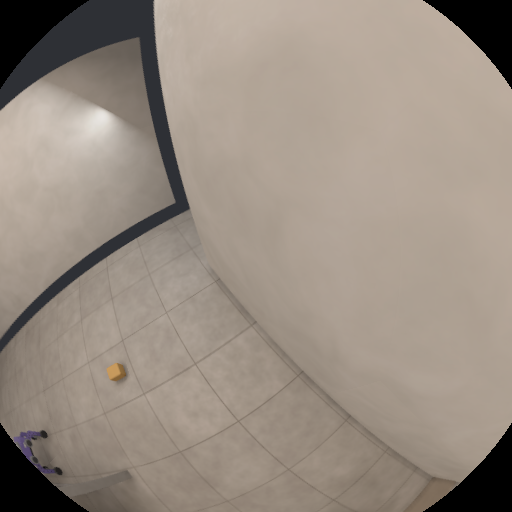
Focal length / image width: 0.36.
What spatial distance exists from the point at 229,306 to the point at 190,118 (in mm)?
1256

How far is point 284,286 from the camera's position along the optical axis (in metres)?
0.63

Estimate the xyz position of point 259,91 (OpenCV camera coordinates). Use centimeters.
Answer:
(0.7, -33.0, 26.5)

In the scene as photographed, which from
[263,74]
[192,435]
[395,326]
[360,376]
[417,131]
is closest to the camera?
[417,131]

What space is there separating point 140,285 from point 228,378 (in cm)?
117.9

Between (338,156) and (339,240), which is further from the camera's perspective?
(339,240)

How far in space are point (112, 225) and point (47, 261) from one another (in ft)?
3.94

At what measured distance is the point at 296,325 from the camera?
72.9 cm

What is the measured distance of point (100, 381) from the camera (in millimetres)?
880

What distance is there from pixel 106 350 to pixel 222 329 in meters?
1.10

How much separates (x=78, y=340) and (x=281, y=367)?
193.6 centimetres

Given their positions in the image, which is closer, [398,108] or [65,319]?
[398,108]

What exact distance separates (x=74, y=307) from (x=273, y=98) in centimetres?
250.3

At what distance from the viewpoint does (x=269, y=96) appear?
25.9cm

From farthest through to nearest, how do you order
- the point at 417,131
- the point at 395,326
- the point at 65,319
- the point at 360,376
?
the point at 65,319 → the point at 360,376 → the point at 395,326 → the point at 417,131

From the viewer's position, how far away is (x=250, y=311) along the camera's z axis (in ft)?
4.21

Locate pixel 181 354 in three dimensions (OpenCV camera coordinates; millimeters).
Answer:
(-541, 715, 1130)

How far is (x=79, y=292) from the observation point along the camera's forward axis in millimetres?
1436

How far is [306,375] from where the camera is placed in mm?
1021

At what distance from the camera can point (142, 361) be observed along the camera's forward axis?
41.86 inches

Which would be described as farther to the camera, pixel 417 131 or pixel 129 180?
pixel 129 180

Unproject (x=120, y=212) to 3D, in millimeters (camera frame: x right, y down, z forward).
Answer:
(-1779, -571, 1917)

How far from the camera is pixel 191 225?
2054 mm
